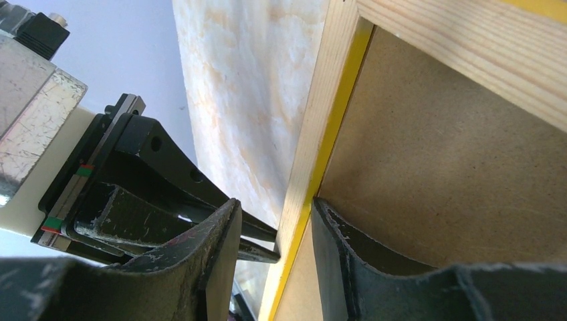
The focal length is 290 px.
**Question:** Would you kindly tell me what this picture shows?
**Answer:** A close-up view shows dark ribbed gripper fingers at a light wooden frame around a brown panel, with another black gripper touching the frame from the left and a marbled surface behind.

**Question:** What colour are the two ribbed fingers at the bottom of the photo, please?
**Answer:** Dark grey or black

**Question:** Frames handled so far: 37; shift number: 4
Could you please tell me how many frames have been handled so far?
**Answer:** So far, 37 frames have been handled.

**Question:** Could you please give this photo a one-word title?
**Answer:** Gripping

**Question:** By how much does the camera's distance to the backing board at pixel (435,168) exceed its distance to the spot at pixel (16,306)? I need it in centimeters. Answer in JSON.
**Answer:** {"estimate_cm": 5.7}

